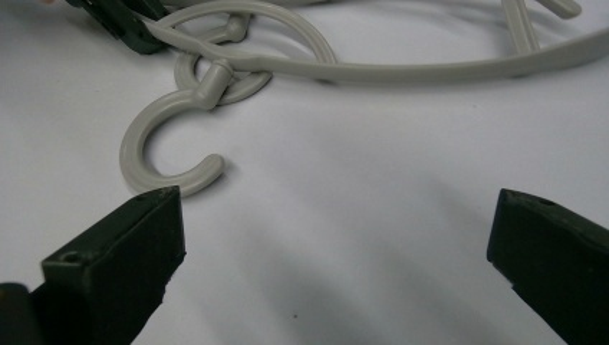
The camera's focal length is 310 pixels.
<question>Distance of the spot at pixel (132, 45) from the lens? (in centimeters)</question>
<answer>It's about 20.6cm away.</answer>
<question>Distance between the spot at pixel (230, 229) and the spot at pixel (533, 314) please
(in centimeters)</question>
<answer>It comes to 12.3cm.</answer>
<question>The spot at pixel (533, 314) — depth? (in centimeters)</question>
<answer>Looks like 11.3cm.</answer>
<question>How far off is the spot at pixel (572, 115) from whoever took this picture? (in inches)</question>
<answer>The depth is 6.0in.</answer>
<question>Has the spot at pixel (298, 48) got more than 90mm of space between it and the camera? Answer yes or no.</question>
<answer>Yes.</answer>
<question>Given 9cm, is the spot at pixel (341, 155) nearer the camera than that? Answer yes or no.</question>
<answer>No.</answer>
